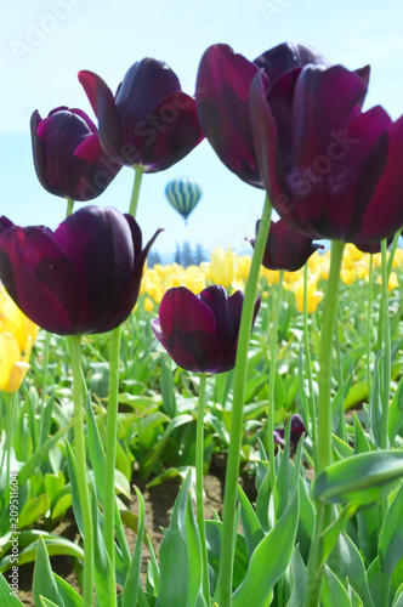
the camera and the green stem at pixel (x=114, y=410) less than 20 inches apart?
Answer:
no
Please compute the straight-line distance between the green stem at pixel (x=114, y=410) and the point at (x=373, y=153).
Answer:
approx. 12 inches
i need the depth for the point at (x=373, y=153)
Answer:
approx. 24 inches
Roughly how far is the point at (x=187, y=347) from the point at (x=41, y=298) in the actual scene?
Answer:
approx. 7 inches
